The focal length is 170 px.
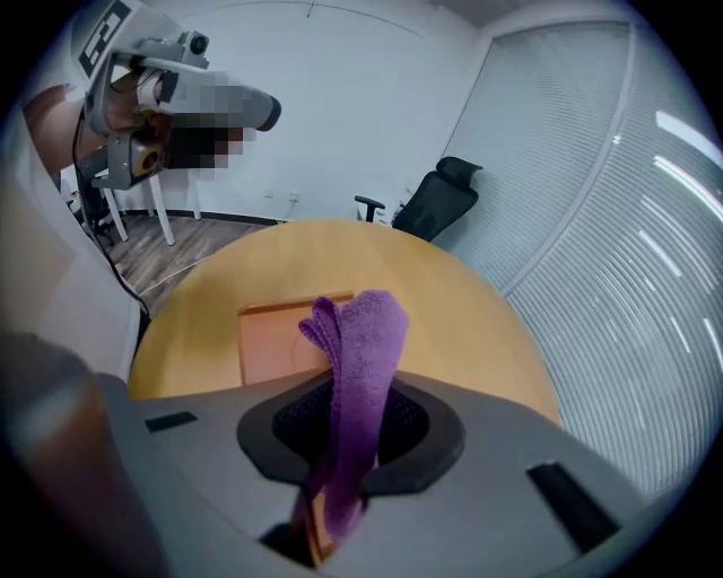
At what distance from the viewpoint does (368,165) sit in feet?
4.623

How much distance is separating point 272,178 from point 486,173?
178.5 cm

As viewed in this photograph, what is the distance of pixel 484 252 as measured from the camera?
839mm

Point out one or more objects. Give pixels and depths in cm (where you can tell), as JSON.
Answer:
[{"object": "box", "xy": [272, 333], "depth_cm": 16.7}, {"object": "cloth", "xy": [362, 340]}]

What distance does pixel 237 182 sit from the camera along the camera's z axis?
1.359m

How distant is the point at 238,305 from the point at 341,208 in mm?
1712

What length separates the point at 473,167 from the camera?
0.759m

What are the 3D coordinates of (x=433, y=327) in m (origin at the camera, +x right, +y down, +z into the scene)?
(0.157, 0.091, 0.345)

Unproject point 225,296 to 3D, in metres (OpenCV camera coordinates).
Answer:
(-0.226, 0.018, 0.243)

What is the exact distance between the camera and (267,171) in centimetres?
134.5

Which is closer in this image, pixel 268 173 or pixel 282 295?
pixel 282 295

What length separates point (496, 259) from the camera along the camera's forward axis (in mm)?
760

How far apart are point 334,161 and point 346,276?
151.7 cm

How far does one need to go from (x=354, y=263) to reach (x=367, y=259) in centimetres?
5.1

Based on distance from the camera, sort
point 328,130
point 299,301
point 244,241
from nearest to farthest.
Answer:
point 299,301 → point 244,241 → point 328,130

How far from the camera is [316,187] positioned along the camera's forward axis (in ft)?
5.040

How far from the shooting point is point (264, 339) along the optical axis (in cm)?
16.1

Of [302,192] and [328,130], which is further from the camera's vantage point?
[302,192]
